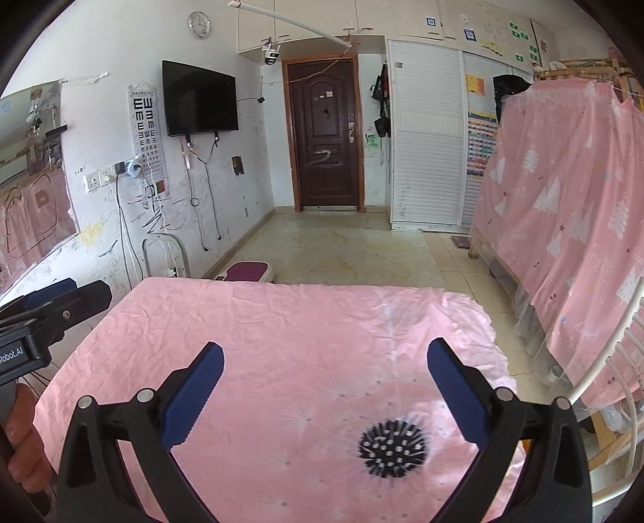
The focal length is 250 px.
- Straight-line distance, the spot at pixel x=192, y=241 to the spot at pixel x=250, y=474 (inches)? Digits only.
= 68.7
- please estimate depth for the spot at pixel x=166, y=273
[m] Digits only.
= 1.340
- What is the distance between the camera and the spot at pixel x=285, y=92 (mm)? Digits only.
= 2372
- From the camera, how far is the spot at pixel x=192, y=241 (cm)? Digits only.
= 158.7
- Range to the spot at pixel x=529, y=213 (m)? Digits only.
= 1.073
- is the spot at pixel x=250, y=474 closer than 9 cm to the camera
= no
